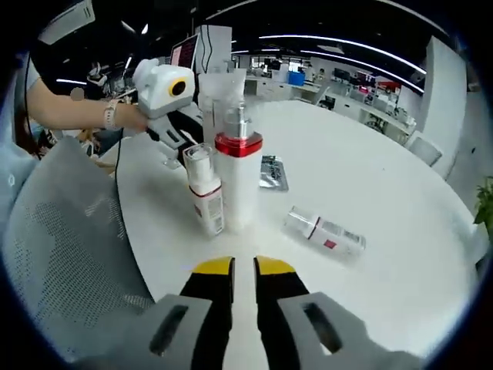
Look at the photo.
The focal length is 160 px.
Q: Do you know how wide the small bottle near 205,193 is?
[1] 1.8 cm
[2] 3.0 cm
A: 2
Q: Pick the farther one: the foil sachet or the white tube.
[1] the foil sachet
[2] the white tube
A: 1
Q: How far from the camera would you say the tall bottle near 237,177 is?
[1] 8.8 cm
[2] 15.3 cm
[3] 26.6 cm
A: 2
